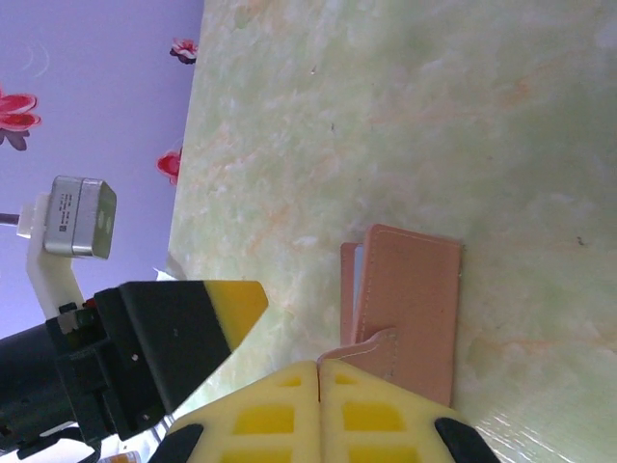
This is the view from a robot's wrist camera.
Query: Let me know the depth of pixel column 253, row 176. Measure in centimetres. Answer in a sentence.
Result: Relative to the camera, pixel column 253, row 176 sits at a depth of 37.1 centimetres.
Query: Let me know the depth of pixel column 138, row 81. Measure in centimetres. Answer in a sentence.
Result: Relative to the camera, pixel column 138, row 81 sits at a depth of 54.6 centimetres.
Query: Let me know the depth of pixel column 481, row 266. Measure in centimetres. Answer in a sentence.
Result: Relative to the camera, pixel column 481, row 266 sits at a depth of 19.2 centimetres.
Query: Let me know the depth of pixel column 335, row 298. Measure in centimetres. Answer in a sentence.
Result: Relative to the camera, pixel column 335, row 298 sits at a depth of 27.0 centimetres.
Query: Let me know the depth of pixel column 260, row 154. Measure in centimetres. Answer in a sentence.
Result: Relative to the camera, pixel column 260, row 154 sits at a depth of 36.3 centimetres.
